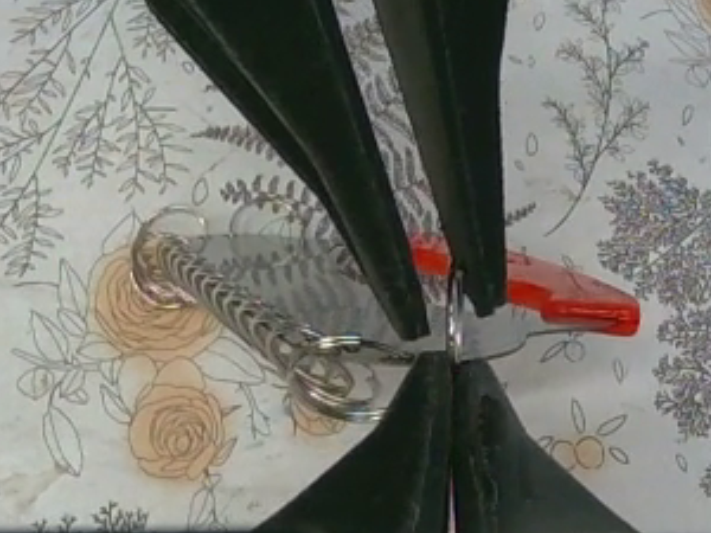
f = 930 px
**Tell me which of the spot at 171,401 and the spot at 479,290 sits nearer to the lens. Answer in a sentence.**
The nearer one is the spot at 479,290.

**Is the spot at 60,463 at a shallower depth than the spot at 432,29? Reply YES or NO.**
NO

**Tell me the distance from the camera to the spot at 53,124. Roughly is fine. Answer in a sentence.**
I'd estimate 30 centimeters.

**What's nearer the camera in this picture, the spot at 382,465 or the spot at 143,375? Tell me briefly.**
Looks like the spot at 382,465.

**How far from the spot at 53,124 is the spot at 171,401? Roughly is fine. Answer in a sentence.**
The distance is about 10 centimeters.

**Let me check the distance from the spot at 432,29 to the spot at 382,465. Roughly is fine. Tell me briefly.**
Around 6 centimeters.

